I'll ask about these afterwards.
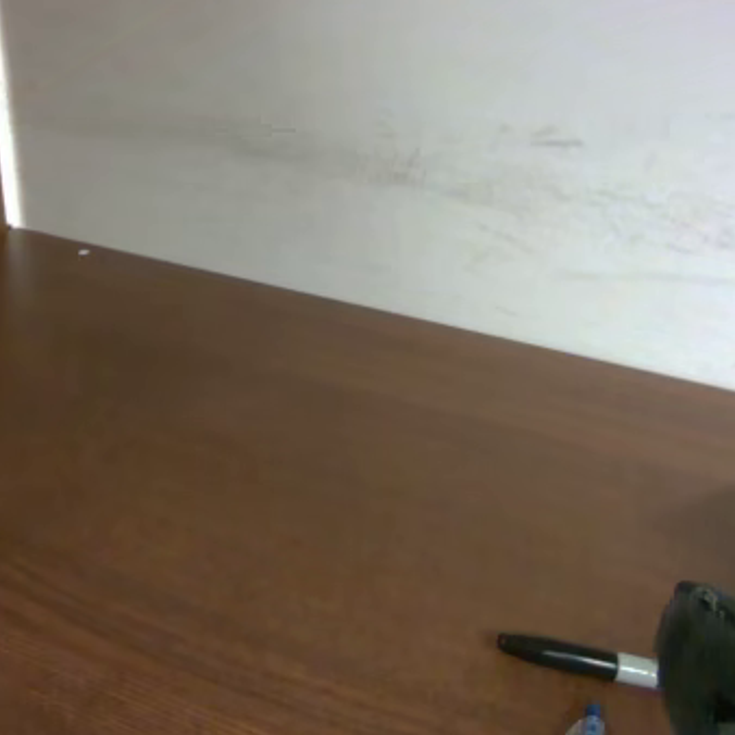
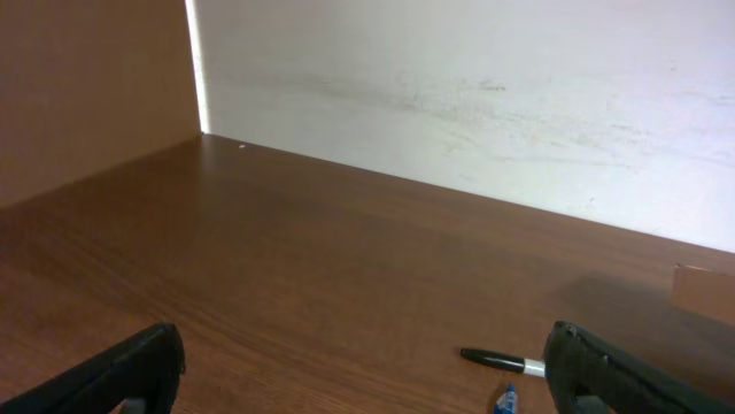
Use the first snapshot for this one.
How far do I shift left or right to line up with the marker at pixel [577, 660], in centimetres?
right by 11.2
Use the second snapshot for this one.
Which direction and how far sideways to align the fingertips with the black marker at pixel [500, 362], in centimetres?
right by 11.1
